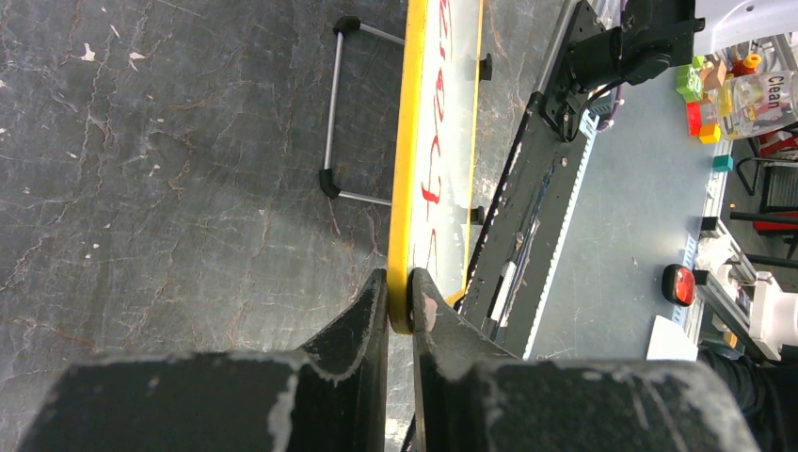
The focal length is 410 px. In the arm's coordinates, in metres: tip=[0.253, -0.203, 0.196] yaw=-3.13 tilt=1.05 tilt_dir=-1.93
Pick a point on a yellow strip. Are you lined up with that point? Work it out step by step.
Yellow strip: at (411, 110)
Where the gripper would land if lowered vertically: (267, 265)
Error right in the picture: about -0.008 m (measured parallel to the ground, though from here the point appears right of the landing spot)
Error up in the picture: about 0.054 m
Picture right, in the arm's axes = (cos(yaw), sin(yaw)) = (cos(-3.13), sin(-3.13)) = (-1.000, -0.012)
Picture up, in the arm's axes = (-sin(yaw), cos(yaw)) = (0.012, -1.000)
Move = error right * picture right + error up * picture up = -0.008 * (-1.000, -0.012) + 0.054 * (0.012, -1.000) = (0.009, -0.054) m
Goal = tip + move = (0.253, -0.203) + (0.009, -0.054) = (0.262, -0.257) m
Distance to move = sqrt(0.009^2 + (-0.054)^2) = 0.055 m
Lined up (within 0.02 m)? 0.055 >= 0.02, so no
